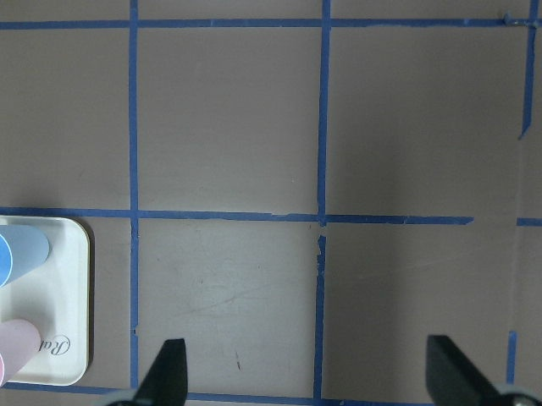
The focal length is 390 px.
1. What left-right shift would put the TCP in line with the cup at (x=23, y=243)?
The lateral offset of the cup at (x=23, y=243) from the gripper fingertips is 12.0 inches to the left.
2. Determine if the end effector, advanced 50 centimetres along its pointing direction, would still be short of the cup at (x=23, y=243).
no
